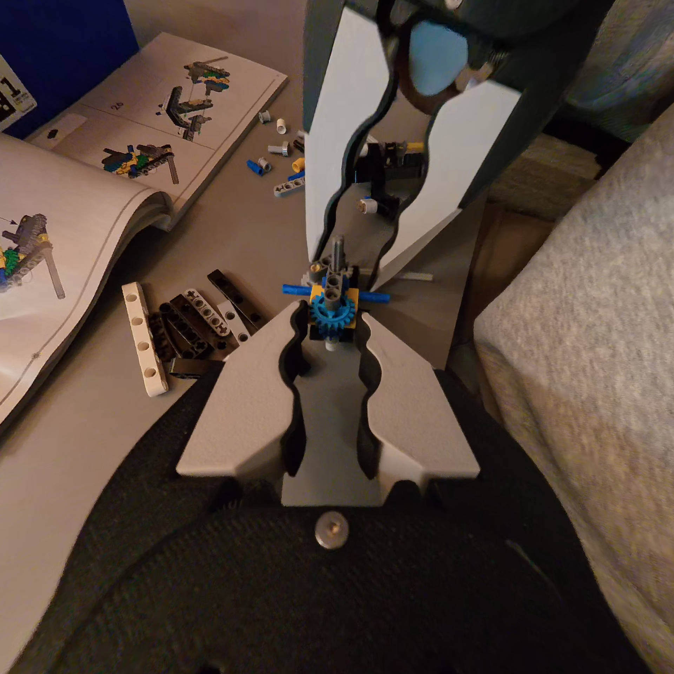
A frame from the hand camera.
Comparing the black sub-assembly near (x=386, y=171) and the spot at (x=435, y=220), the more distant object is the black sub-assembly near (x=386, y=171).
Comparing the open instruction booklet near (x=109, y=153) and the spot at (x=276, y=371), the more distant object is the open instruction booklet near (x=109, y=153).
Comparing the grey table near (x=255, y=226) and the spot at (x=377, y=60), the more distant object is the grey table near (x=255, y=226).
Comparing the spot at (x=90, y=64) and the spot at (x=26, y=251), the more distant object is the spot at (x=90, y=64).
